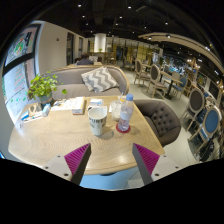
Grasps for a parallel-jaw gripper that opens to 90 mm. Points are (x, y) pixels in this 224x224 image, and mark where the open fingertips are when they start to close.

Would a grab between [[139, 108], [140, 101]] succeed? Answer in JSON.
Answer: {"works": false, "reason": "misses"}

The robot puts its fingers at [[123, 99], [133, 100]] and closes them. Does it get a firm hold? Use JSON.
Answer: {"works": true}

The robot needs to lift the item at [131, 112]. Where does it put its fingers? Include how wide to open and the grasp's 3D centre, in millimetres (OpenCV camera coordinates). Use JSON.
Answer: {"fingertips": [[122, 99], [134, 101]], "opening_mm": 58, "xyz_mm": [77, -52, 403]}

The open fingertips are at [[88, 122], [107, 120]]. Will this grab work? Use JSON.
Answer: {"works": true}

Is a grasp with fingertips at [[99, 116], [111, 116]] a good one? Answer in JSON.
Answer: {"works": true}

